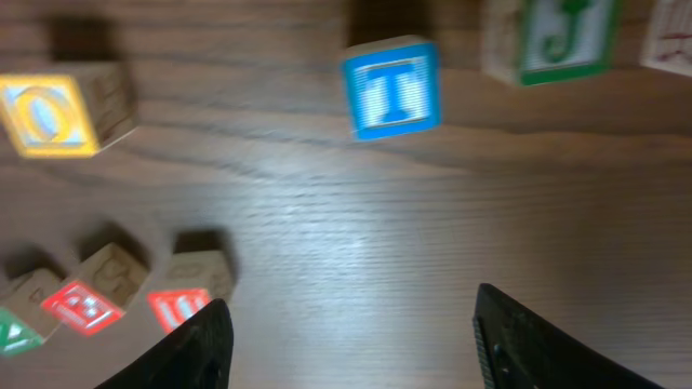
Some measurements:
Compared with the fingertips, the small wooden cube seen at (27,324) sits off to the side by 17 centimeters to the left.
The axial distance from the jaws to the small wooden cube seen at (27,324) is 6 centimeters.
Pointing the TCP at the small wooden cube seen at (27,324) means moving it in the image down.
